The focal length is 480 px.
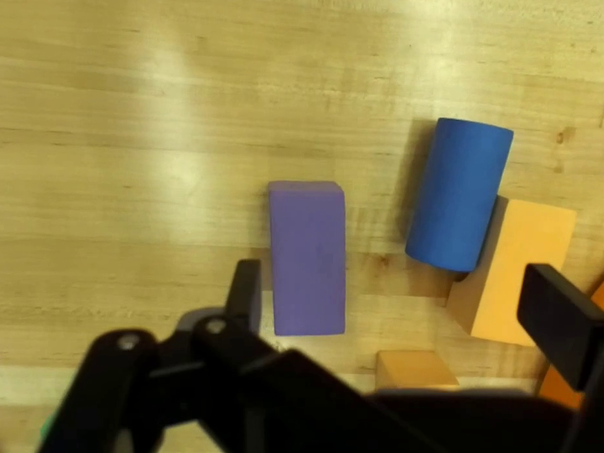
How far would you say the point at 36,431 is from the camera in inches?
11.48

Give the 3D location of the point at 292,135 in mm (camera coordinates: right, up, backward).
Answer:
(-5, 50, -261)

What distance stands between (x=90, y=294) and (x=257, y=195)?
0.368ft

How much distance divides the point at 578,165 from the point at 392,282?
0.416 ft

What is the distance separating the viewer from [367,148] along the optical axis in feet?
0.87

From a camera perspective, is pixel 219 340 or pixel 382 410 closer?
pixel 382 410

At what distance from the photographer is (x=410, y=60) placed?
25.6 centimetres

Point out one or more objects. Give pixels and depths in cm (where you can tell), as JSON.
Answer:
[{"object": "yellow-orange block", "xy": [517, 271]}, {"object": "purple arch block", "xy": [307, 259], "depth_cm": 23.6}, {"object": "blue cylinder", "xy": [460, 193], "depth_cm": 23.6}]

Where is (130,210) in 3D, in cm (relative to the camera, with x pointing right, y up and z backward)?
(-9.5, 0.9, -26.5)

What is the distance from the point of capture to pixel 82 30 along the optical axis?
0.797 ft

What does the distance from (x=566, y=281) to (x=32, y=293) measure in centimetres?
26.7

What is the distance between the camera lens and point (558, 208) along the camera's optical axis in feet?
0.78

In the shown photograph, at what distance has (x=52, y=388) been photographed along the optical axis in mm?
286

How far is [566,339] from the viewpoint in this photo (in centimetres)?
13.2

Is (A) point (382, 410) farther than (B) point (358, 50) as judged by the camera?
No

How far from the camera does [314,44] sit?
0.25 m

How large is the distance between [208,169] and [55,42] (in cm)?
9.9
